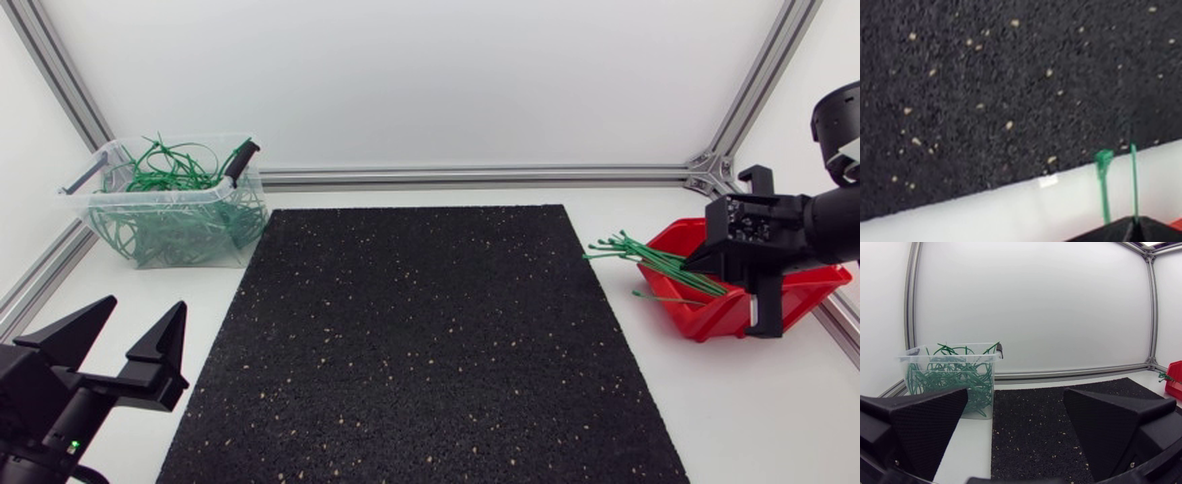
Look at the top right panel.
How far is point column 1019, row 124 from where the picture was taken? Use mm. 256 mm.
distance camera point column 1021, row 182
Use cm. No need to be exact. 26 cm.
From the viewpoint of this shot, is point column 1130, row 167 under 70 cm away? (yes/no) Yes.
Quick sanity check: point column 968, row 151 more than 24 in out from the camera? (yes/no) No.
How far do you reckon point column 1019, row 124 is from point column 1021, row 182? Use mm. 41 mm.
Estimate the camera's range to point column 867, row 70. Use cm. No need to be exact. 24 cm.
